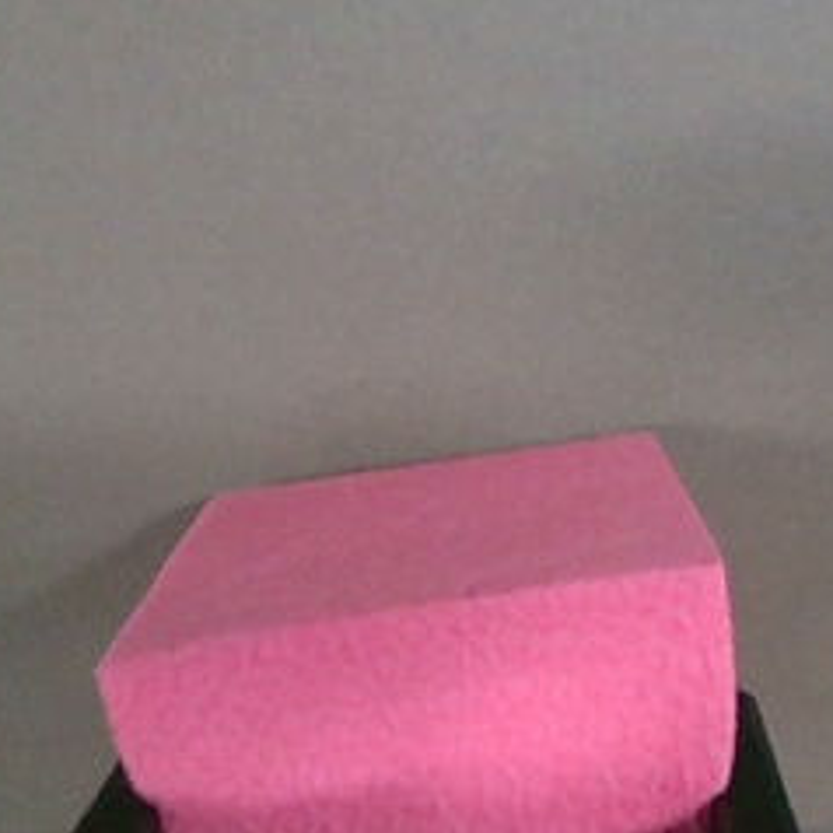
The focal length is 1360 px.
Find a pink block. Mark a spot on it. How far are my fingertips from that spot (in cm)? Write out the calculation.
Where the fingertips would meet: at (458, 747), depth ≈ 16.4 cm
Pink block: at (418, 701), depth ≈ 13.0 cm
Forward = object depth - fingertip depth = 13.0 - 16.4 = -3.4 cm
Right of the fingertips ≈ -0.2 cm
Down from the fingertips ≈ -1.7 cm
Total distance = √(forward² + right² + down²) = √((-3.4)² + (-0.2)² + (-1.7)²) = 3.8 cm
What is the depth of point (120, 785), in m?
0.133
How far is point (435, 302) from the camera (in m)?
0.194
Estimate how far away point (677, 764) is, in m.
0.132
